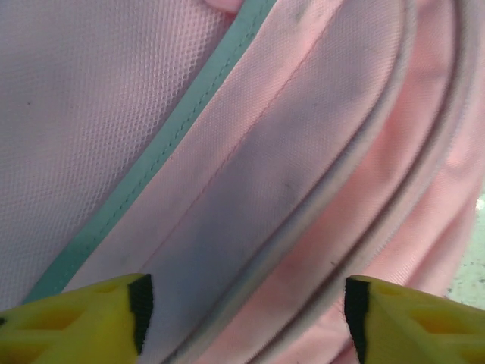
Estimate how far the pink fabric at [250, 152] sits to the left or right of the gripper tips. Use millimetres. Roughly is fine. Don't use digits.
right: one millimetre
Ignoring left-right and up-down, how far ahead of the fingers along the gripper's axis is the pink fabric at [250, 152], in millimetres? Roughly is fine. Don't use digits.
thirty-two millimetres
